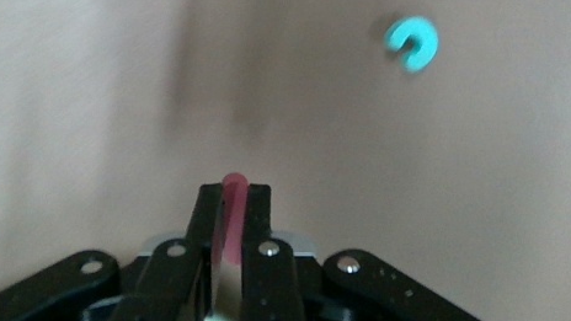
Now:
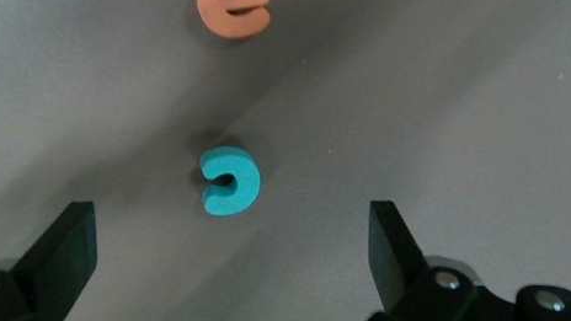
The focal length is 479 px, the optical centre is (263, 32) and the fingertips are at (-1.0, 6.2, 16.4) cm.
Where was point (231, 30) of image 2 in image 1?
out of view
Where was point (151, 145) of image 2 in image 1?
[350, 52]
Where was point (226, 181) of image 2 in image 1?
[411, 42]
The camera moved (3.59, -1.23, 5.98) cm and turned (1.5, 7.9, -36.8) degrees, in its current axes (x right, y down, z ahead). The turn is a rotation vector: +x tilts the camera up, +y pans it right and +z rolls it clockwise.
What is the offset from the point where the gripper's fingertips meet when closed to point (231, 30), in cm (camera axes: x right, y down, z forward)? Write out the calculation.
Match in image 1: out of view, so can't triangulate
Depth ≈ 16.2 cm
Right of the camera = (x - centre x) * depth / focal length = (231 - 263) * 16.2 / 479 = -1.1 cm
Down from the camera = (y - centre y) * depth / focal length = (30 - 32) * 16.2 / 479 = -0.1 cm
Offset = (right, down, depth) - fingertips = (-1.1, -0.1, 16.2) - (-1.0, 6.2, 16.4) = (-0.1, -6.3, -0.2) cm
Between the fingers? no
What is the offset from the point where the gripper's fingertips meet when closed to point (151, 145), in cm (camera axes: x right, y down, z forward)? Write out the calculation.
Match in image 1: (350, 52)
Lens distortion: small
Without the rotation = (350, 52) rotated by (-1.5, -7.9, 36.8) degrees = (255, 91)
Parallax in x = 255 - 151 = 104 px
Pixels from centre = 255 - 263 = -8 px
Depth = (focal length * move right - pixels from centre * move ahead) / parallax = (479 * 3.59 - (-8) * 5.98) / 104 = (1719.61 - (-47.84)) / 104 = 1767.45 / 104 = 17.0 cm
Right of the camera = (x - centre x) * depth / focal length = (151 - 263) * 17.0 / 479 = -4.0 cm
Down from the camera = (y - centre y) * depth / focal length = (145 - 32) * 17.0 / 479 = 4.0 cm
Offset = (right, down, depth) - fingertips = (-4.0, 4.0, 17.0) - (-1.0, 6.2, 16.4) = (-3.0, -2.2, 0.6) cm
Between the fingers? no
